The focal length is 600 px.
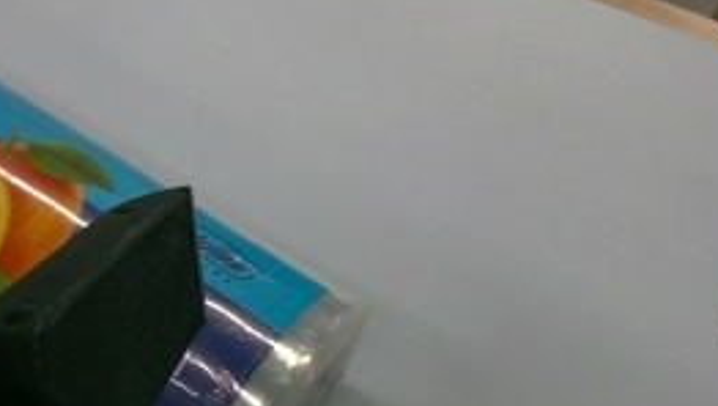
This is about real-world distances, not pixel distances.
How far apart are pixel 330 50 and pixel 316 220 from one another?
0.368 feet

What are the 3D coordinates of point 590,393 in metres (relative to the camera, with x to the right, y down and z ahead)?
(0.074, 0.061, 0.186)

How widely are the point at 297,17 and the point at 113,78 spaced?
9.9 centimetres

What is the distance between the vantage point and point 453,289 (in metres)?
0.21

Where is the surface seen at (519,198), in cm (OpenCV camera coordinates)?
(6.7, -0.2, 24.3)

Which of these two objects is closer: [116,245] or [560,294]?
[116,245]

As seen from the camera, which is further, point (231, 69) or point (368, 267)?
point (231, 69)

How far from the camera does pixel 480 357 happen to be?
0.19 meters

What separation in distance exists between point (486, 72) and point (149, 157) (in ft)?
0.56

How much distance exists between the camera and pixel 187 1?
30.6 centimetres

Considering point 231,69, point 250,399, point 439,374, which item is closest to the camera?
point 250,399

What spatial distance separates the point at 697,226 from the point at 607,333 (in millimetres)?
83

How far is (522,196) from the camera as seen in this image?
24.4 cm

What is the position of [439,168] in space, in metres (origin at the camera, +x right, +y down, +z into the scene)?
(0.034, -0.014, 0.248)

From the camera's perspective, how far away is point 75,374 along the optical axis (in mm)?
65

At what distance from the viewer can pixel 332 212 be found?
0.731ft

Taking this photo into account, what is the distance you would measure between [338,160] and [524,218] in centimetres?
7.8

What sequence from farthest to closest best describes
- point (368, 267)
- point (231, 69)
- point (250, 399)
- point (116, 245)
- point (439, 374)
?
point (231, 69) > point (368, 267) > point (439, 374) > point (250, 399) > point (116, 245)

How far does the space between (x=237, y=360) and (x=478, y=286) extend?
112mm

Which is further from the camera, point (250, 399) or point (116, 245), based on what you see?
point (250, 399)

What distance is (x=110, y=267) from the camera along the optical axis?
0.232 ft

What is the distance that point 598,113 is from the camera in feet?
0.96

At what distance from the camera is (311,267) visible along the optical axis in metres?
0.21
